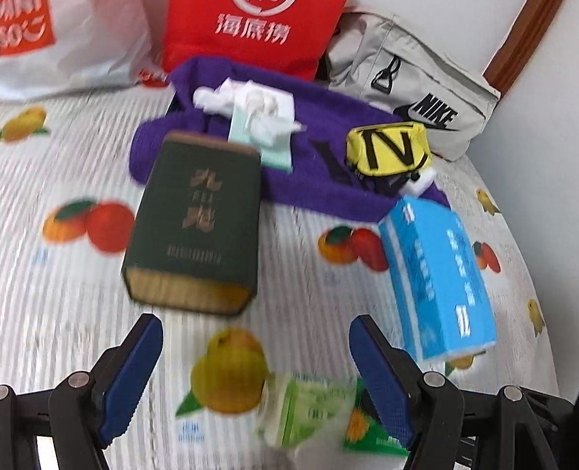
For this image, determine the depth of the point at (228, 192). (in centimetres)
The distance between the lens and the point at (228, 192) is 19.3 centimetres.
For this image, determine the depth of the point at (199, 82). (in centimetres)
The distance between the lens and the point at (199, 82) is 33.6 centimetres.
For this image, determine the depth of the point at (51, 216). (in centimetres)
The distance between the lens and the point at (51, 216) is 19.4 centimetres.
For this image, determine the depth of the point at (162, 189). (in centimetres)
The distance between the lens and the point at (162, 189) is 17.7 centimetres.
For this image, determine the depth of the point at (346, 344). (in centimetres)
The distance between the lens and the point at (346, 344) is 23.3 centimetres.
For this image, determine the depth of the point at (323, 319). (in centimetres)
The distance between the lens and the point at (323, 319) is 23.9 centimetres.
